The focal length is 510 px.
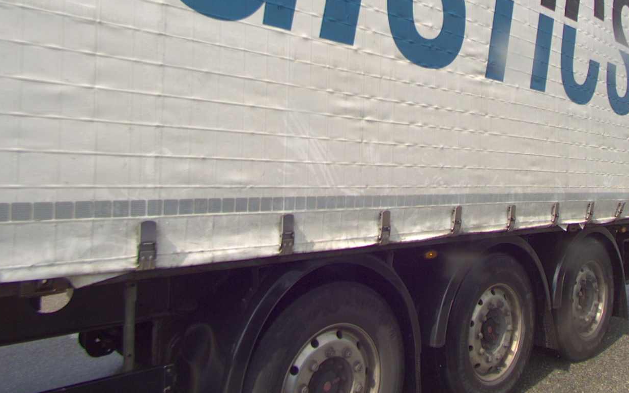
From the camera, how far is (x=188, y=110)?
1.75m

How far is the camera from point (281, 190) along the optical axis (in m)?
2.01

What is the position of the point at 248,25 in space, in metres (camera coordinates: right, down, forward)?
(-0.24, -0.61, 1.87)

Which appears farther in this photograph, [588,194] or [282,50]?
[588,194]

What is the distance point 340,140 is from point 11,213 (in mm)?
1190

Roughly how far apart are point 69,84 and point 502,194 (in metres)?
2.26

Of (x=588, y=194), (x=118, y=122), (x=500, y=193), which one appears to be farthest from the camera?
(x=588, y=194)

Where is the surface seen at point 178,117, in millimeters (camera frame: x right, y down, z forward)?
(-456, -258, 1747)

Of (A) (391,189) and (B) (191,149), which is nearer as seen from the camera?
(B) (191,149)

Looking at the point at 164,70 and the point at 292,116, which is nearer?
the point at 164,70

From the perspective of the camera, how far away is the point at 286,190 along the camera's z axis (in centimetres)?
201

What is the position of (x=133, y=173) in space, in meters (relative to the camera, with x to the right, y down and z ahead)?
(-0.58, -0.07, 1.68)

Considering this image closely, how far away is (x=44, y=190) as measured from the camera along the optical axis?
1550 mm

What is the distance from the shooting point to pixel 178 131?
1.75 meters

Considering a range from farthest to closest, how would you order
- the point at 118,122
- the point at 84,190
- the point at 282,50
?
the point at 282,50 → the point at 118,122 → the point at 84,190

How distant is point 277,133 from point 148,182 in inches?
22.2

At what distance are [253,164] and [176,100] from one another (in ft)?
1.23

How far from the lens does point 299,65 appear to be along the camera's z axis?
198 centimetres

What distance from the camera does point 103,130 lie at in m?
1.63

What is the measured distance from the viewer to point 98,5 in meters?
1.66

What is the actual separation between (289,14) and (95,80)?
79 centimetres

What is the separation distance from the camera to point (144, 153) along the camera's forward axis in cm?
168

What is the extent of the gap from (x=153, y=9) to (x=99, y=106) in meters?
0.37
